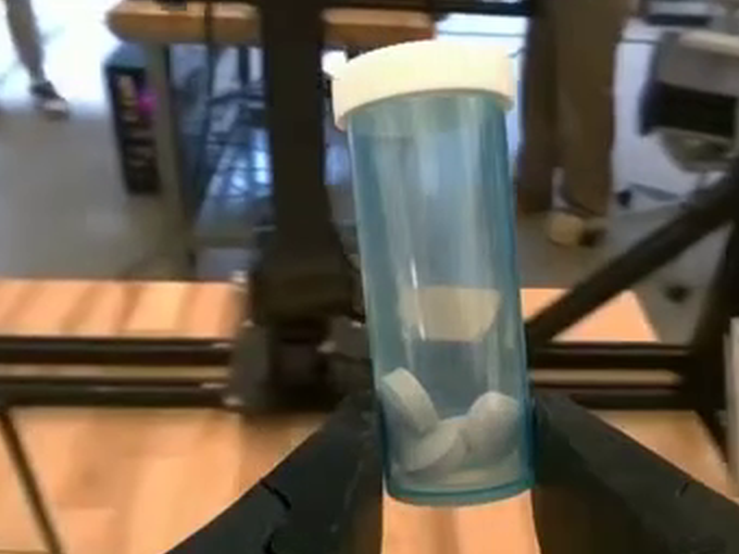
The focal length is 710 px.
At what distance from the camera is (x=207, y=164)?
2.382 metres

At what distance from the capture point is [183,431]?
1.968ft

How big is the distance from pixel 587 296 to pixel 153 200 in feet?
7.490

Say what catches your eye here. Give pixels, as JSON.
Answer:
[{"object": "clear teal medicine bottle", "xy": [440, 277]}]

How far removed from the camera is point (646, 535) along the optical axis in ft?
0.203

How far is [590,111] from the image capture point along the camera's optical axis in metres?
2.103

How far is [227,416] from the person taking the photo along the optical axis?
615 millimetres

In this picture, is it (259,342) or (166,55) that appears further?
(166,55)

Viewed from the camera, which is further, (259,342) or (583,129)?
(583,129)

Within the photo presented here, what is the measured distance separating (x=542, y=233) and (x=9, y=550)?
2.223 meters

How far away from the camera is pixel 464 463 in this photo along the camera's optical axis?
0.092 metres

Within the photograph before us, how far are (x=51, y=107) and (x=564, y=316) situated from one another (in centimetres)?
316.0

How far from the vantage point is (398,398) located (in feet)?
0.315

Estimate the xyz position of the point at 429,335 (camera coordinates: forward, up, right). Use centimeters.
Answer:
(9.5, -0.8, 0.8)

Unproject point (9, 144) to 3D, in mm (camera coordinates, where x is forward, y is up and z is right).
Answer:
(2959, 547, -1489)

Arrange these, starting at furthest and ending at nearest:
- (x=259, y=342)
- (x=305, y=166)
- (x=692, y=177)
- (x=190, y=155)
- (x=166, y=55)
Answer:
(x=692, y=177), (x=190, y=155), (x=166, y=55), (x=259, y=342), (x=305, y=166)

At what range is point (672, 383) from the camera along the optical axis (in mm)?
636

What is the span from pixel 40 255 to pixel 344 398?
198.0 centimetres
